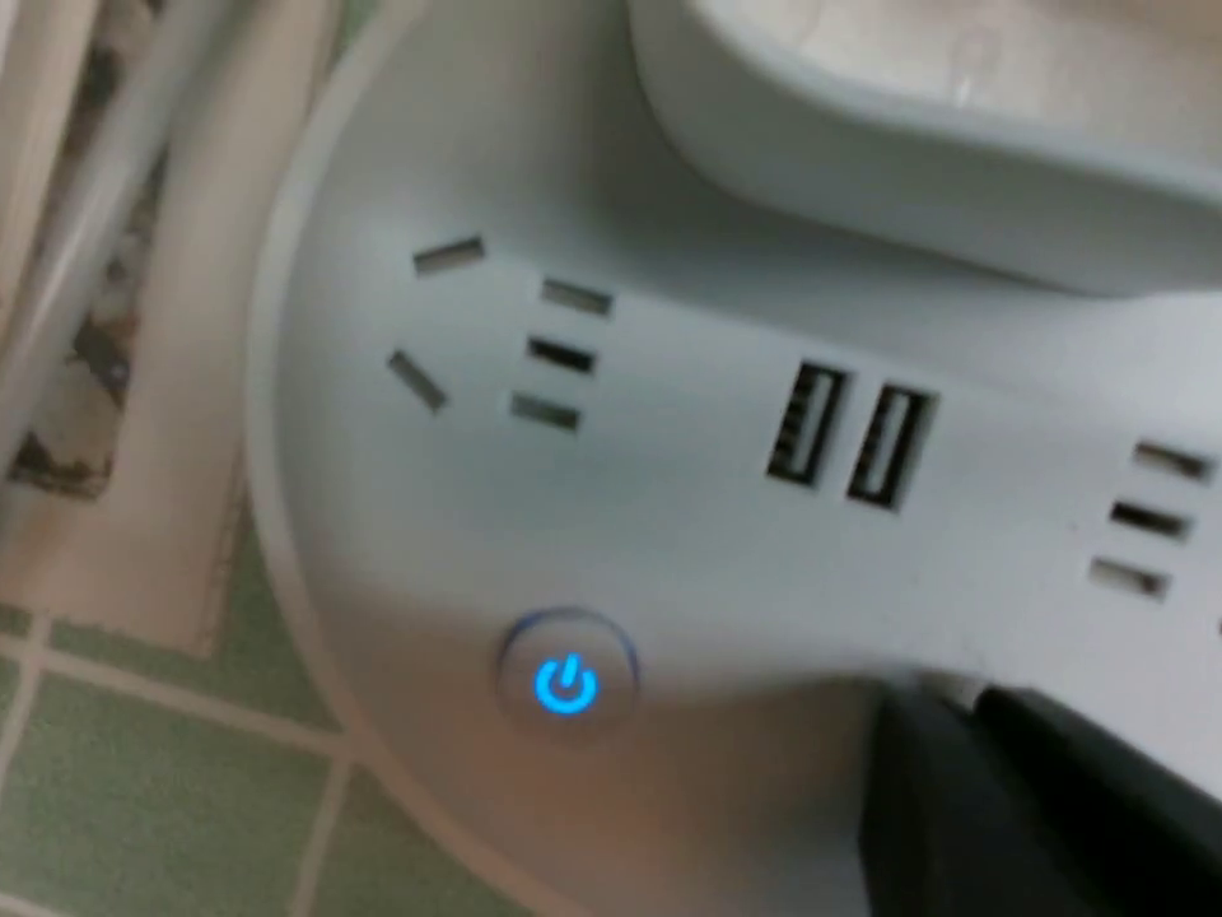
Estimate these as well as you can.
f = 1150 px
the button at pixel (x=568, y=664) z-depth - 12.7 cm.
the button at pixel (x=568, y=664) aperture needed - 1.6 cm.
